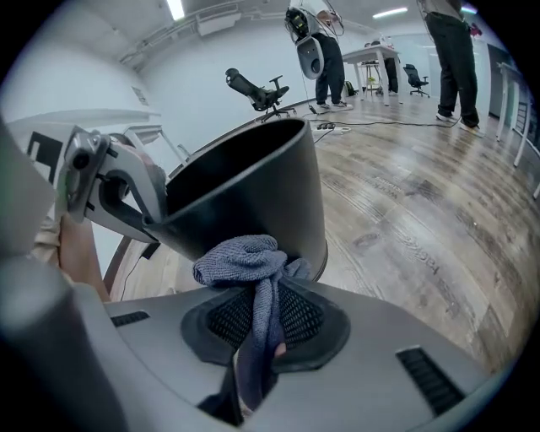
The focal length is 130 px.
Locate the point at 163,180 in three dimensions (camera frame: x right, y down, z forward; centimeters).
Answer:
(-11.5, -3.8, 11.6)

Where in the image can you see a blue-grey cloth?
(245, 261)

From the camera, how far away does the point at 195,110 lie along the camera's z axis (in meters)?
2.29

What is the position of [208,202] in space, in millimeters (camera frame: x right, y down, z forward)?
(-35, -8, 71)

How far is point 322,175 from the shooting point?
0.44 metres

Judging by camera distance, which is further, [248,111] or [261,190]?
[248,111]

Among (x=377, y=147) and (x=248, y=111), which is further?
(x=248, y=111)

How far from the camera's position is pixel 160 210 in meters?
0.11

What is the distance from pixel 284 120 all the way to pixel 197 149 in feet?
12.08

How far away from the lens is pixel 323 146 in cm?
60.7

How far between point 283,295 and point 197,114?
3766 millimetres

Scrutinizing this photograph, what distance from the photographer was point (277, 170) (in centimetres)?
7.9

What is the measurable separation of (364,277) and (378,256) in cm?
5.6

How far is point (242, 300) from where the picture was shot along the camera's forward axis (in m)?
0.08

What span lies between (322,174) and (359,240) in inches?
11.66

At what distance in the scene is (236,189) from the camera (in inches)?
2.85

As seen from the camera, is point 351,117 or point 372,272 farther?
point 351,117

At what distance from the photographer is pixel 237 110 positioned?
2558mm
